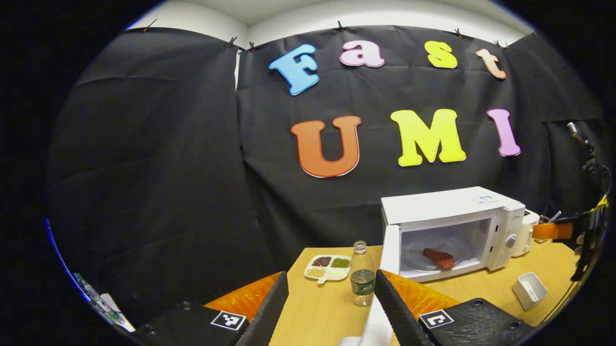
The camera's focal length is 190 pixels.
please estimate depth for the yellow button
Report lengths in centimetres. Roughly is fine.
not in view
